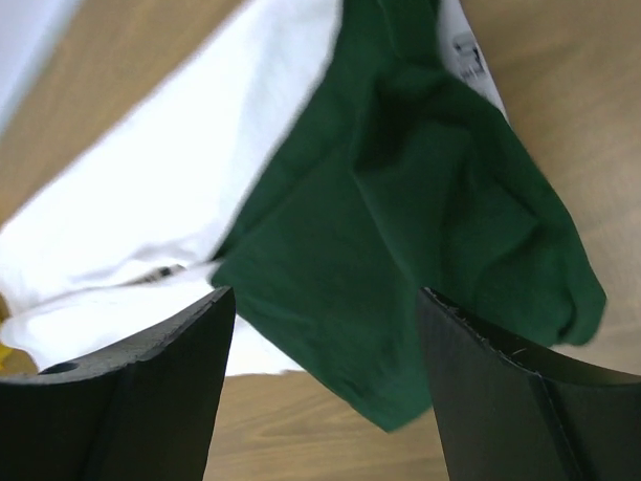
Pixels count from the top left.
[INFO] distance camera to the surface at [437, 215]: 18.8 cm
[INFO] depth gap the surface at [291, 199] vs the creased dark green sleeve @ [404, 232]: 5.7 cm
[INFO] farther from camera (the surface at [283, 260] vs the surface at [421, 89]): the surface at [283, 260]
